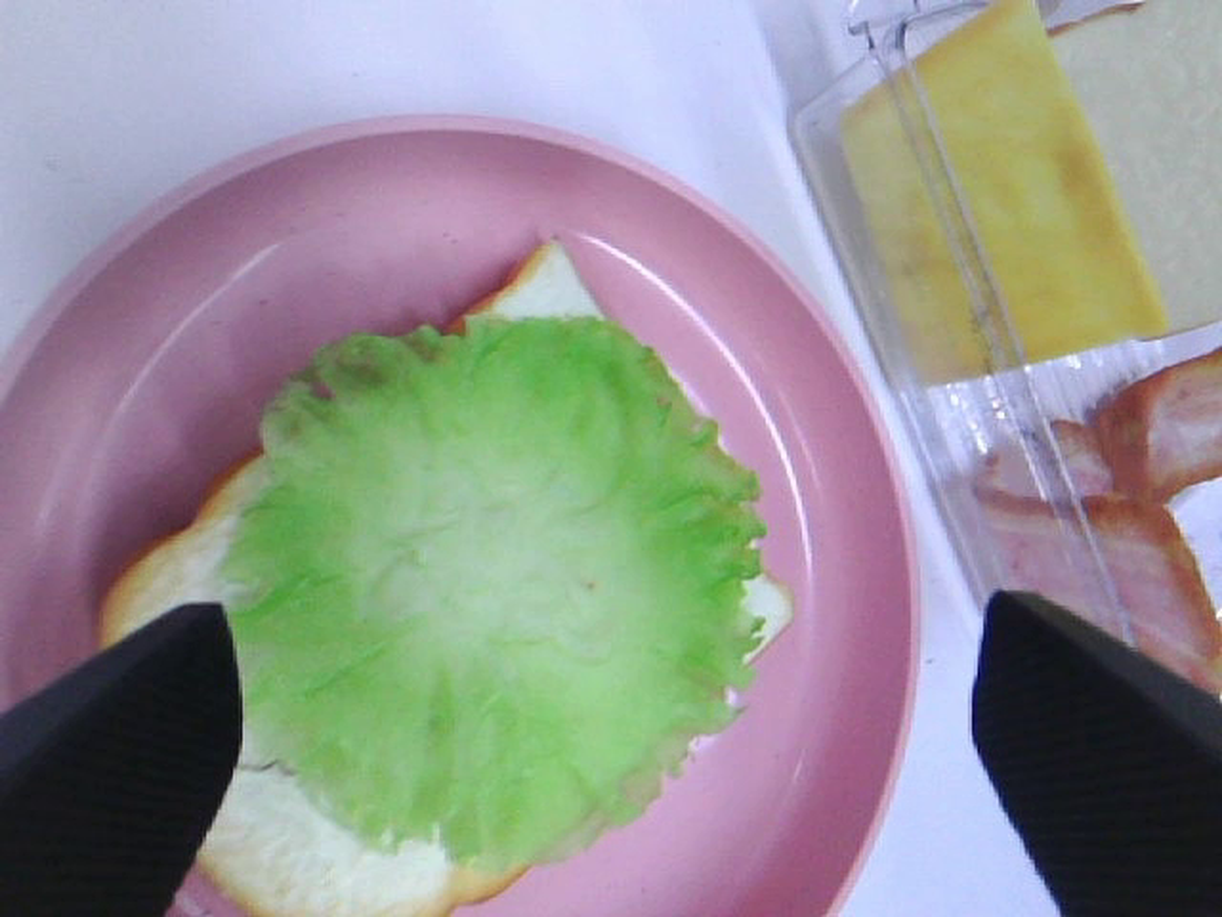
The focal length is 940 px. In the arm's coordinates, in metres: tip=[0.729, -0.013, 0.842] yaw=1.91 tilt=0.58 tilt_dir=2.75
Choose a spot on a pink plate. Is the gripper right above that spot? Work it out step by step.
Pink plate: at (384, 224)
Going straight down, the gripper lands at: (447, 590)
Error right in the image ≈ -0.011 m
Error up in the image ≈ 0.078 m
Image right, in the arm's axes = (cos(yaw), sin(yaw)) = (cos(1.91), sin(1.91)) = (-0.333, 0.943)
Image up, in the arm's axes = (-sin(yaw), cos(yaw)) = (-0.943, -0.333)
Move = error right × image right + error up × image up = -0.011 × (-0.333, 0.943) + 0.078 × (-0.943, -0.333) = (-0.070, -0.036) m
New position = tip + move = (0.729, -0.013) + (-0.070, -0.036) = (0.659, -0.049) m
Length of the move = √((-0.070)² + (-0.036)²) = 0.079 m
Lined up (within 0.02 m)? 0.079 ≥ 0.02, so no
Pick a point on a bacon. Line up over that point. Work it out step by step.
Bacon: at (1159, 428)
Going straight down, the gripper lands at: (447, 590)
Error right in the image ≈ 0.259 m
Error up in the image ≈ 0.043 m
Image right, in the arm's axes = (cos(yaw), sin(yaw)) = (cos(1.91), sin(1.91)) = (-0.333, 0.943)
Image up, in the arm's axes = (-sin(yaw), cos(yaw)) = (-0.943, -0.333)
Move = error right × image right + error up × image up = 0.259 × (-0.333, 0.943) + 0.043 × (-0.943, -0.333) = (-0.127, 0.230) m
New position = tip + move = (0.729, -0.013) + (-0.127, 0.230) = (0.602, 0.217) m
Length of the move = √((-0.127)² + 0.230²) = 0.263 m
Already lined up (within 0.02 m)? 0.263 ≥ 0.02, so no
